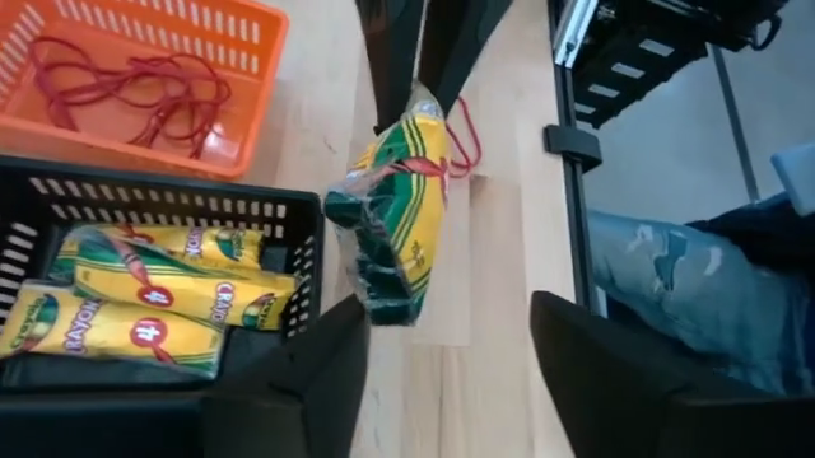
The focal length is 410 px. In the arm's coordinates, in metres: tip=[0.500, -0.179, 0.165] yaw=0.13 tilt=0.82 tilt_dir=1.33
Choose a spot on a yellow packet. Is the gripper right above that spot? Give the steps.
Yellow packet: pixel (201, 288)
Spot straight below the gripper: (334, 361)
Error right in the image ≈ -0.074 m
Error up in the image ≈ 0.027 m
Image right, in the arm's axes = (cos(yaw), sin(yaw)) = (cos(0.13), sin(0.13)) = (0.992, 0.130)
Image up, in the arm's axes = (-sin(yaw), cos(yaw)) = (-0.130, 0.992)
Move = error right · image right + error up · image up = -0.074 · (0.992, 0.130) + 0.027 · (-0.130, 0.992) = (-0.077, 0.017) m
Target = tip + move = (0.500, -0.179) + (-0.077, 0.017) = (0.423, -0.162) m
Distance to move = √((-0.077)² + 0.017²) = 0.079 m
Lined up (within 0.02 m)? 0.079 ≥ 0.02, so no
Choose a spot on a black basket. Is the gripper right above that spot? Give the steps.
Black basket: pixel (57, 195)
Spot straight below the gripper: (334, 361)
Error right in the image ≈ -0.148 m
Error up in the image ≈ 0.070 m
Image right, in the arm's axes = (cos(yaw), sin(yaw)) = (cos(0.13), sin(0.13)) = (0.992, 0.130)
Image up, in the arm's axes = (-sin(yaw), cos(yaw)) = (-0.130, 0.992)
Move = error right · image right + error up · image up = -0.148 · (0.992, 0.130) + 0.070 · (-0.130, 0.992) = (-0.156, 0.050) m
Target = tip + move = (0.500, -0.179) + (-0.156, 0.050) = (0.344, -0.129) m
Distance to move = √((-0.156)² + 0.050²) = 0.164 m
Lined up (within 0.02 m)? 0.164 ≥ 0.02, so no
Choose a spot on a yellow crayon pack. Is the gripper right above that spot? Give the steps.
Yellow crayon pack: pixel (227, 246)
Spot straight below the gripper: (334, 361)
Error right in the image ≈ -0.068 m
Error up in the image ≈ 0.054 m
Image right, in the arm's axes = (cos(yaw), sin(yaw)) = (cos(0.13), sin(0.13)) = (0.992, 0.130)
Image up, in the arm's axes = (-sin(yaw), cos(yaw)) = (-0.130, 0.992)
Move = error right · image right + error up · image up = -0.068 · (0.992, 0.130) + 0.054 · (-0.130, 0.992) = (-0.074, 0.045) m
Target = tip + move = (0.500, -0.179) + (-0.074, 0.045) = (0.426, -0.134) m
Distance to move = √((-0.074)² + 0.045²) = 0.087 m
Lined up (within 0.02 m)? 0.087 ≥ 0.02, so no
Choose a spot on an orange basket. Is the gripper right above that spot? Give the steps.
Orange basket: pixel (231, 31)
Spot straight below the gripper: (334, 361)
Error right in the image ≈ -0.087 m
Error up in the image ≈ 0.191 m
Image right, in the arm's axes = (cos(yaw), sin(yaw)) = (cos(0.13), sin(0.13)) = (0.992, 0.130)
Image up, in the arm's axes = (-sin(yaw), cos(yaw)) = (-0.130, 0.992)
Move = error right · image right + error up · image up = -0.087 · (0.992, 0.130) + 0.191 · (-0.130, 0.992) = (-0.111, 0.178) m
Target = tip + move = (0.500, -0.179) + (-0.111, 0.178) = (0.389, -0.001) m
Distance to move = √((-0.111)² + 0.178²) = 0.210 m
Lined up (within 0.02 m)? 0.210 ≥ 0.02, so no
